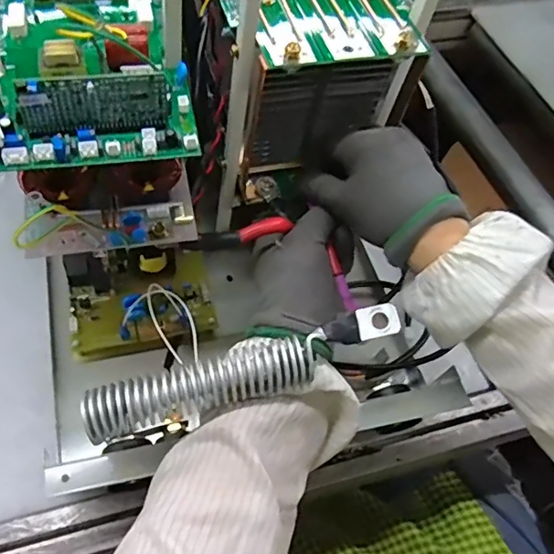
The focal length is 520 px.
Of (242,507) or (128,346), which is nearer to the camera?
(242,507)

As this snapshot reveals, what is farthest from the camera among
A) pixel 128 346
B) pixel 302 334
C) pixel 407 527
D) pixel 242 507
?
pixel 407 527

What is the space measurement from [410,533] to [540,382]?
0.31 metres

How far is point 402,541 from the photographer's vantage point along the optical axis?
0.56 metres

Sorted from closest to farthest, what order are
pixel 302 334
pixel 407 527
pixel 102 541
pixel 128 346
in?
1. pixel 302 334
2. pixel 102 541
3. pixel 128 346
4. pixel 407 527

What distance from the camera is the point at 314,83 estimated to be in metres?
0.40

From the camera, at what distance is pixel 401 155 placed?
385 mm

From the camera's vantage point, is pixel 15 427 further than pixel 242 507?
Yes

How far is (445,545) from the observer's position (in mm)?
561

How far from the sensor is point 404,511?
60.2cm

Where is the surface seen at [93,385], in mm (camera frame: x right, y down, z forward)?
(-163, 95, 442)

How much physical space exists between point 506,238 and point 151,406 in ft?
0.81

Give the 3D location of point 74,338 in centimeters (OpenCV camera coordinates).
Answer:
(-17.9, 5.4, 43.9)

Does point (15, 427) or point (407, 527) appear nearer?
point (15, 427)

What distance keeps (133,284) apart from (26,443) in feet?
0.54

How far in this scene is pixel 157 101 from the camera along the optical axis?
0.29 metres

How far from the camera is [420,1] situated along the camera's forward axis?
36.4cm

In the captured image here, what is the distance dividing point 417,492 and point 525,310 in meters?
0.36

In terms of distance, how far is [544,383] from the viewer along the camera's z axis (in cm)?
33.0

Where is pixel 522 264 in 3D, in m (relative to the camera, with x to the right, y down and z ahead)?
(0.148, -0.008, 0.335)

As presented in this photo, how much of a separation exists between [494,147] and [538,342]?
47.7cm

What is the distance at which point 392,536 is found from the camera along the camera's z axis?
22.54 inches

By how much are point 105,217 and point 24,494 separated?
23.6 cm
